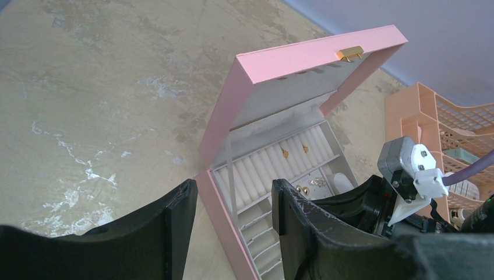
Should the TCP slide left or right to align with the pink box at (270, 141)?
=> Right
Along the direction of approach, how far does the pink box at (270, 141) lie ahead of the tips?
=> ~6.6 inches
